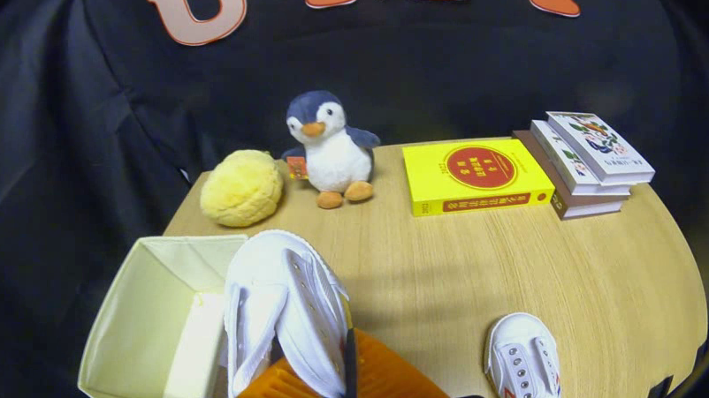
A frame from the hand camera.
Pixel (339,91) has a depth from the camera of 67.2 centimeters.
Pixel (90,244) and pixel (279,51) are 93.8 centimeters apart.
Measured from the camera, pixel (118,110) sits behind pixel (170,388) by 41.7 centimeters.
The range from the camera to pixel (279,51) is 60.6 centimeters.
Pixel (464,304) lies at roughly 34.3 centimeters from the camera.
